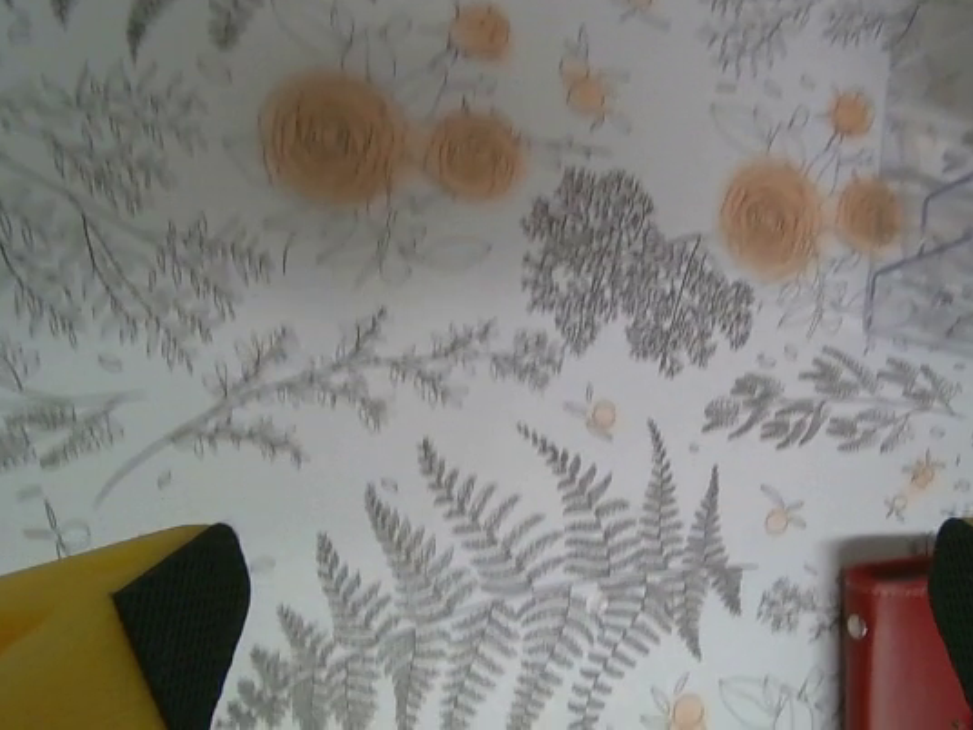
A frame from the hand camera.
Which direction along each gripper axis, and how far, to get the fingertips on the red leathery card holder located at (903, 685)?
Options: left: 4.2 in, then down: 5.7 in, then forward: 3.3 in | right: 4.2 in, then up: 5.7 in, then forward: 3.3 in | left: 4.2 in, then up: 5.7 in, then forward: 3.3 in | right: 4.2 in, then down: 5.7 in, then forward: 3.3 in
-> right: 4.2 in, then down: 5.7 in, then forward: 3.3 in
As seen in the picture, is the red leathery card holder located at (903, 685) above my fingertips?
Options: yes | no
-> no
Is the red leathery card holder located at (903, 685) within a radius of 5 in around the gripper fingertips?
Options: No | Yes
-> No
